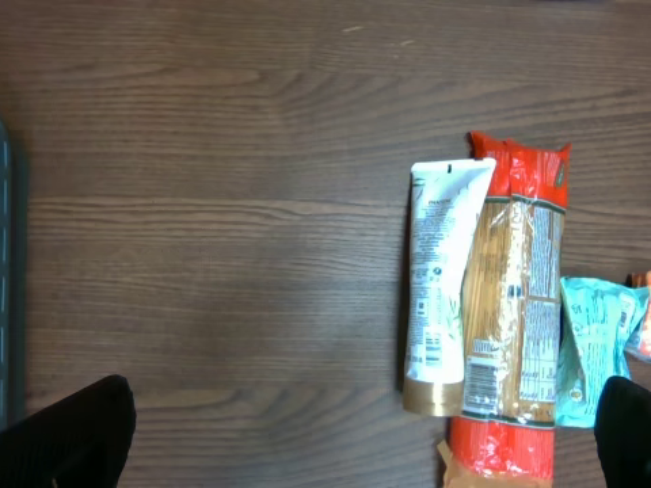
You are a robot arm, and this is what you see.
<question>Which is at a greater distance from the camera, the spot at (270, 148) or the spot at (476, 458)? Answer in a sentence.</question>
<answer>Of the spot at (270, 148) and the spot at (476, 458), the more distant from the viewpoint is the spot at (270, 148).</answer>
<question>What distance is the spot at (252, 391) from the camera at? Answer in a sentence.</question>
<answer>The z-distance from the camera to the spot at (252, 391) is 37.4 centimeters.</answer>
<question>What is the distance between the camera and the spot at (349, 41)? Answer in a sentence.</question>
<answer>From the look of it, the spot at (349, 41) is 41.7 centimeters from the camera.</answer>
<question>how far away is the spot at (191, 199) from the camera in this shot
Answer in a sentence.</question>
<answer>The spot at (191, 199) is at a depth of 39.4 centimeters.</answer>
